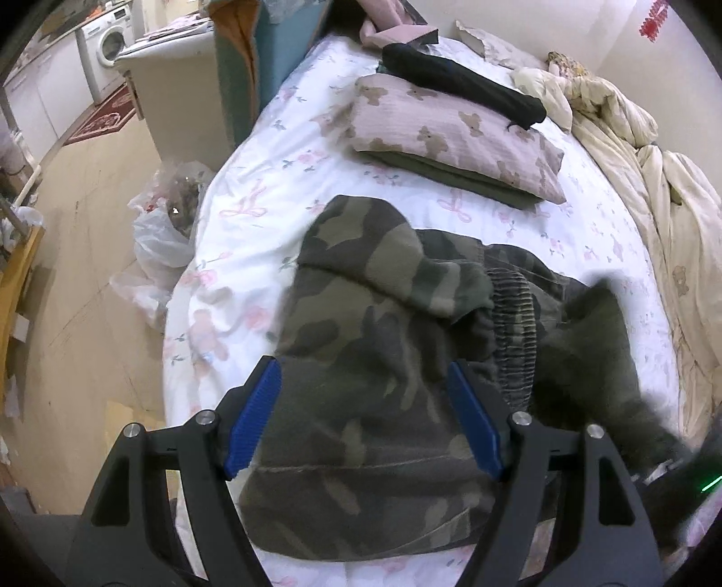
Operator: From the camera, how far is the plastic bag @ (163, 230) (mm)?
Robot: 537 mm
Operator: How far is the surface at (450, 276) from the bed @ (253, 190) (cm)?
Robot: 21.7 cm
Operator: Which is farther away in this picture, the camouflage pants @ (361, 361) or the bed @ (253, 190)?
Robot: the bed
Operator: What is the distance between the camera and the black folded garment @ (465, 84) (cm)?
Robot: 29.3 cm
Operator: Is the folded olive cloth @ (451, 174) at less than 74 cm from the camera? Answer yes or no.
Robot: yes
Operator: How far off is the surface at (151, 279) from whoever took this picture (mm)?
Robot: 593 mm
